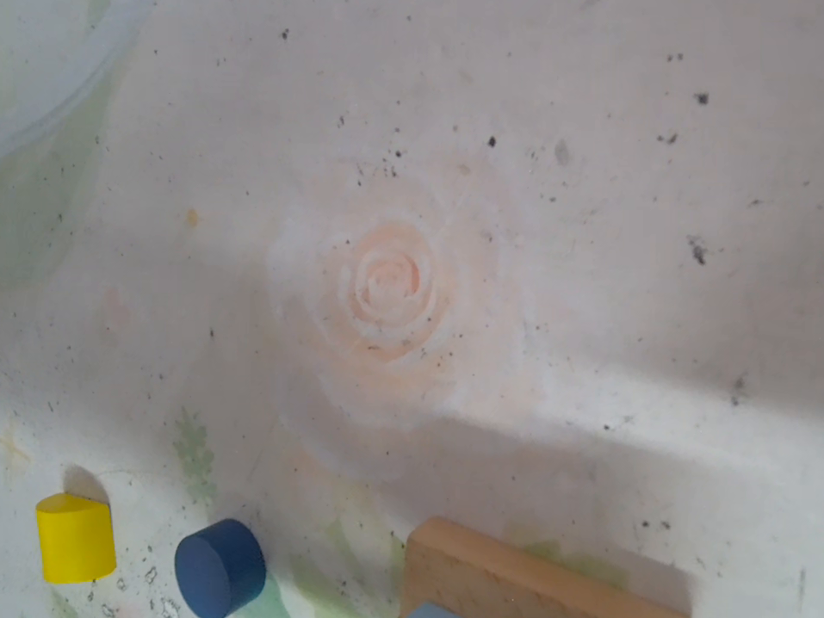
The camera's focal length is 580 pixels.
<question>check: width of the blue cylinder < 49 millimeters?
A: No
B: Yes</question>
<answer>B</answer>
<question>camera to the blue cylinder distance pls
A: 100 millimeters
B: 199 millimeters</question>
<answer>B</answer>
